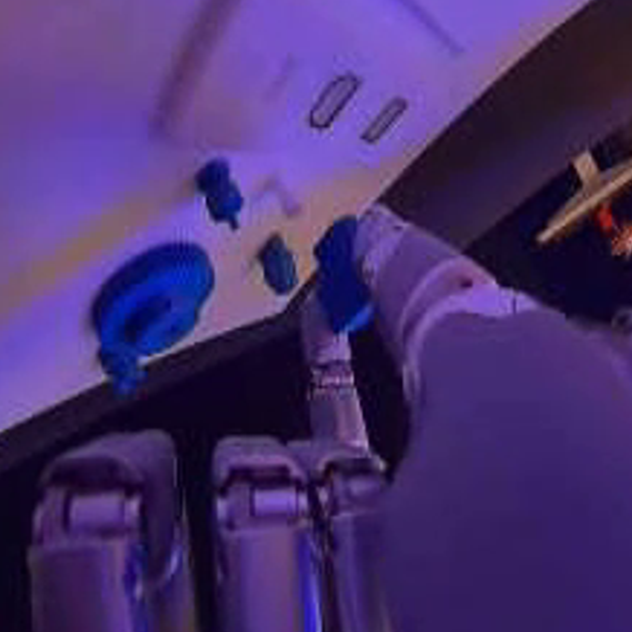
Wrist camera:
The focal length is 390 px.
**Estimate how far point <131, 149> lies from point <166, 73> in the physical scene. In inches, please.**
1.0

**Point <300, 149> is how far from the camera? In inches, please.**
6.4

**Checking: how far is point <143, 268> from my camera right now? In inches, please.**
6.6

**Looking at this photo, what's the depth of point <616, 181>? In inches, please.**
42.8

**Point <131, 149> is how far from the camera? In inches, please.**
4.7

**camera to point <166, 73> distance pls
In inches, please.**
4.1

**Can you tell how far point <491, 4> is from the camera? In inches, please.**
5.3

